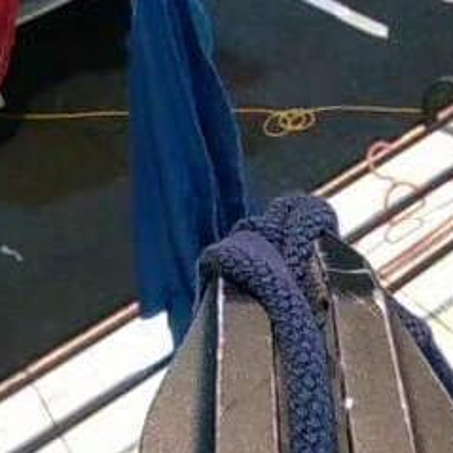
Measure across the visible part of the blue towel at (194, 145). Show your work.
True span ≈ 10.8 cm
Edge pixels: (132, 147), (240, 144)
Span in the image = √((240 − 132)² + (147 − 144)²) = 108 px
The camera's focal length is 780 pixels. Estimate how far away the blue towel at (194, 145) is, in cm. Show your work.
Distance = focal length × true span ÷ span in the image = 780 × 10.8 ÷ 108 = 78.0 cm
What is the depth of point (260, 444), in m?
0.070
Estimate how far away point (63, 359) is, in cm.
123.1
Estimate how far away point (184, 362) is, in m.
0.082
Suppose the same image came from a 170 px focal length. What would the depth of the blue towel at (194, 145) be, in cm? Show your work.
Distance = focal length × true span ÷ span in the image = 170 × 10.8 ÷ 108 = 17.0 cm
